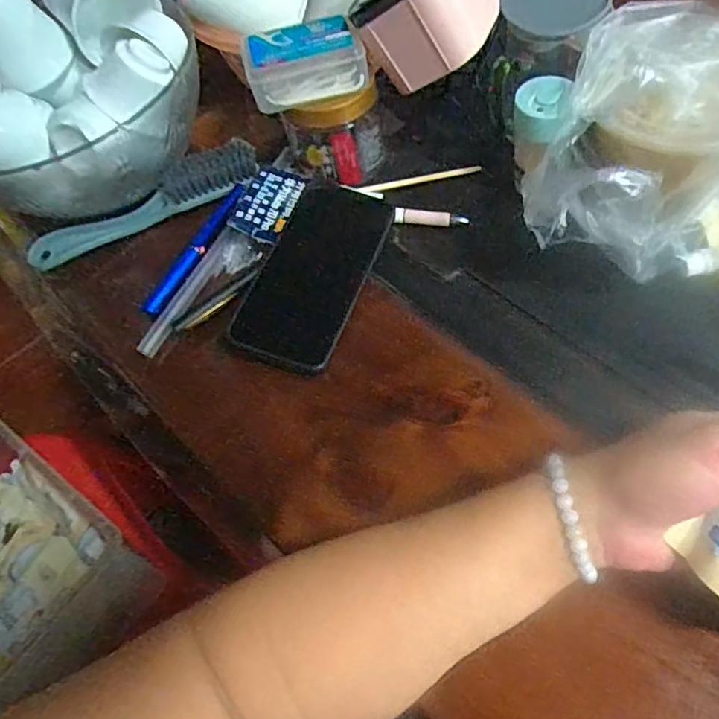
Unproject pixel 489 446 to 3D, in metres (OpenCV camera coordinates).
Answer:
(0.086, 0.058, 0.350)

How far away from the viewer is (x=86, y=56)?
47.4 cm

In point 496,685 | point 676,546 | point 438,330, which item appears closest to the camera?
point 676,546

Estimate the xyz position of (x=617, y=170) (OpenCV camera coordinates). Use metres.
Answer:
(0.160, -0.114, 0.333)

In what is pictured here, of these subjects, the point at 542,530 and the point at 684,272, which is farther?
the point at 684,272

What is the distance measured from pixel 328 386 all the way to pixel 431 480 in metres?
0.10

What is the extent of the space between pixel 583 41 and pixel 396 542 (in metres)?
0.39

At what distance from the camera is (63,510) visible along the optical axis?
1.749 ft

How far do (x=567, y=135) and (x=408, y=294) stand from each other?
163mm

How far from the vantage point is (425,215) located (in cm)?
47.3

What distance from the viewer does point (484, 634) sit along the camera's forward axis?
0.841 ft

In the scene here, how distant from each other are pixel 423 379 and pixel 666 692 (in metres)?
0.23

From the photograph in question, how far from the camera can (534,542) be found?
0.25 m

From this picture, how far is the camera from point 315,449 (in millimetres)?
373

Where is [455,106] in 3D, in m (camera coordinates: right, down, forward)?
(0.089, -0.220, 0.502)

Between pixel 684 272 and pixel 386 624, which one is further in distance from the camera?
pixel 684 272

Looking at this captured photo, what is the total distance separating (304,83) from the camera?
0.47 m

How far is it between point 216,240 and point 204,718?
0.35 m

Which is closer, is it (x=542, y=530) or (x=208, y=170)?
(x=542, y=530)

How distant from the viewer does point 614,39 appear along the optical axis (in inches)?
16.04

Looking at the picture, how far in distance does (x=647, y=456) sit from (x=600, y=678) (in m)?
0.13

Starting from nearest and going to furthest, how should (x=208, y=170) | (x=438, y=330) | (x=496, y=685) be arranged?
1. (x=496, y=685)
2. (x=438, y=330)
3. (x=208, y=170)

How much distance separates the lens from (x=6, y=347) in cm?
70.4
